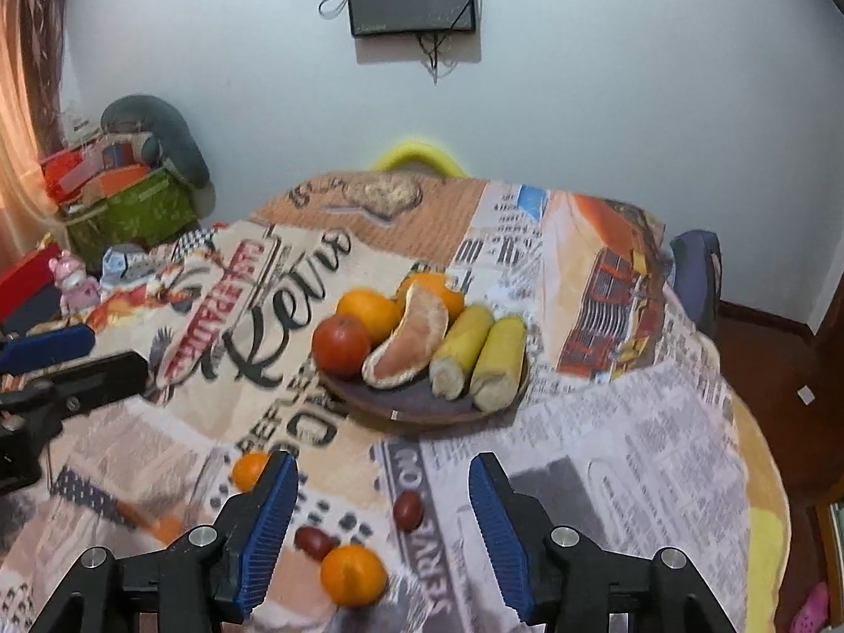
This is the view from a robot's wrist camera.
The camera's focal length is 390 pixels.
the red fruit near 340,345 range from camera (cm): 29
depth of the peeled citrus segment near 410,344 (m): 0.32
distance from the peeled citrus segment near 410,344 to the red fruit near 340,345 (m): 0.06
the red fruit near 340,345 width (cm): 5
